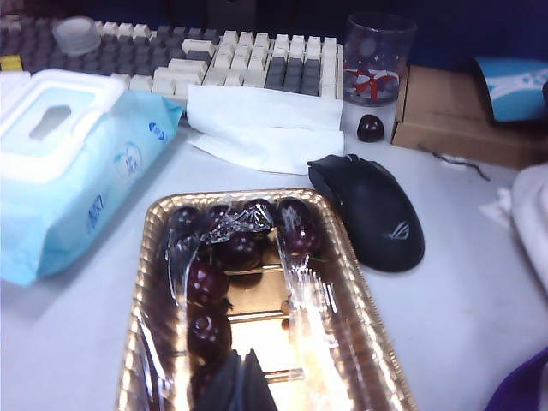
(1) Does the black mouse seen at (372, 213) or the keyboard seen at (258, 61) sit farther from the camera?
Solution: The keyboard, by depth.
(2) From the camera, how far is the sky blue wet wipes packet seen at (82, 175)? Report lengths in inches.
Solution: Around 10.5 in.
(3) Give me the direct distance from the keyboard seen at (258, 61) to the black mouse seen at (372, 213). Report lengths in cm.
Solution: It comes to 24.8 cm.
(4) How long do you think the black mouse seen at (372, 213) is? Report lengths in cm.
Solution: Maybe 11.0 cm.
